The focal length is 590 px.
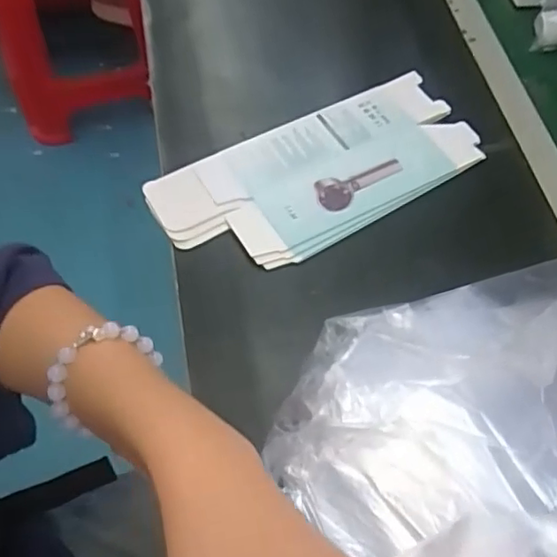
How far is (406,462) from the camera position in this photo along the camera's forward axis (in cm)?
34.6

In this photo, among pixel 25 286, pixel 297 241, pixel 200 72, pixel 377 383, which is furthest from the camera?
pixel 200 72

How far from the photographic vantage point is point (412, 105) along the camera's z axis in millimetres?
535

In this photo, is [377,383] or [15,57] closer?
[377,383]

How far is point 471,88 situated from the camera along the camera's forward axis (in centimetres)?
62.0

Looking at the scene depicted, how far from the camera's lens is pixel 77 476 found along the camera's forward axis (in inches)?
20.29

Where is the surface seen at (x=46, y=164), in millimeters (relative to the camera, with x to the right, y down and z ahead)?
(-528, -248, 1477)

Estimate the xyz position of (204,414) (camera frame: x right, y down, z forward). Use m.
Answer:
(-0.031, 0.061, 0.255)

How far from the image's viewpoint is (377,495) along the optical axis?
1.119 ft

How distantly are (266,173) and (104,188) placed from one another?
1.02m

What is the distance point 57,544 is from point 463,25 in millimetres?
608

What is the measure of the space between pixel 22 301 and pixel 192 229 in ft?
0.57

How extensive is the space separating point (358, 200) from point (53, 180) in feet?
3.84

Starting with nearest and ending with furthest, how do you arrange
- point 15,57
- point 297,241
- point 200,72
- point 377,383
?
point 377,383
point 297,241
point 200,72
point 15,57

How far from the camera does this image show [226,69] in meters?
0.58

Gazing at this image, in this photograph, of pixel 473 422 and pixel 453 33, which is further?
pixel 453 33

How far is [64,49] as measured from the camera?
1.62 meters

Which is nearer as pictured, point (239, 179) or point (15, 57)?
point (239, 179)

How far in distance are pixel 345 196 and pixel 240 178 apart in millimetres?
86

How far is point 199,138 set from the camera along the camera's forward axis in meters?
0.53

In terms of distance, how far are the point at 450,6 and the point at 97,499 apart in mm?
583

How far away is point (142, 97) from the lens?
1.41 meters

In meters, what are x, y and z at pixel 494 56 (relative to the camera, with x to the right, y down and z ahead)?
(0.210, -0.207, 0.580)
